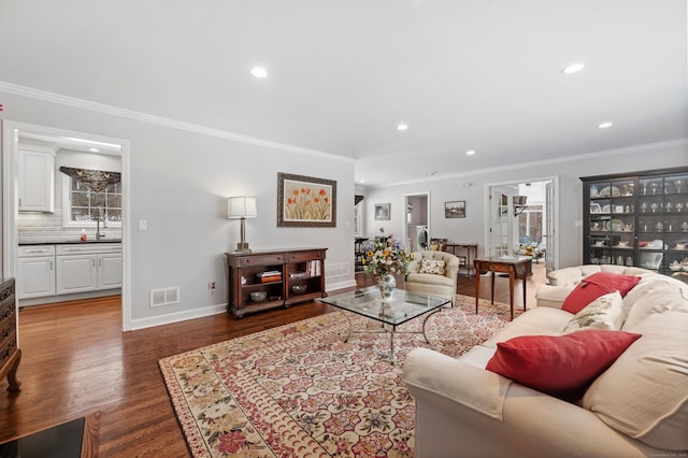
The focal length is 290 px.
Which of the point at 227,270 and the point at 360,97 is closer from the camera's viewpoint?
the point at 360,97

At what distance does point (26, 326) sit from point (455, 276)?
17.3 ft

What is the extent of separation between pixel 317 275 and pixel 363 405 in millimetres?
2762

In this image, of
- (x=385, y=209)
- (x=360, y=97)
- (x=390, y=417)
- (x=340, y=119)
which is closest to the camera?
(x=390, y=417)

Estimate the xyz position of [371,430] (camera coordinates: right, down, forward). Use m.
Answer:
(0.16, 1.15, 1.65)

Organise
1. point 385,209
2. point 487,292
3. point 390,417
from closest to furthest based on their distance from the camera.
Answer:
point 390,417
point 487,292
point 385,209

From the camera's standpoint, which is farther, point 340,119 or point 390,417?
point 340,119

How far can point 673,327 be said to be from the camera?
1.03 m

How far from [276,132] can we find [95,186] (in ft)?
12.1

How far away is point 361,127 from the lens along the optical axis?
12.0 ft

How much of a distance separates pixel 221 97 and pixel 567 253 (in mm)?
5999

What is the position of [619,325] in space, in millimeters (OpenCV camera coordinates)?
(1472, 514, 1538)

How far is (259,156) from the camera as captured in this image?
424cm

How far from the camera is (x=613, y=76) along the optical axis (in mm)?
2396

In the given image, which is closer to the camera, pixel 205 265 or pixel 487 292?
pixel 205 265

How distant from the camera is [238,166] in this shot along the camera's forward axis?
4.03 metres

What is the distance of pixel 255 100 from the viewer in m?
2.87

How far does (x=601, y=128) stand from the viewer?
3.68m

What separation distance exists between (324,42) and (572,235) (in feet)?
18.0

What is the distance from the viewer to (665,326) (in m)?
1.06

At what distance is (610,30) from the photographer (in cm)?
183

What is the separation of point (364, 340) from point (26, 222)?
5618 millimetres

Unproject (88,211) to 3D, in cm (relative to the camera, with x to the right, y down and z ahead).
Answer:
(-448, -31, 505)
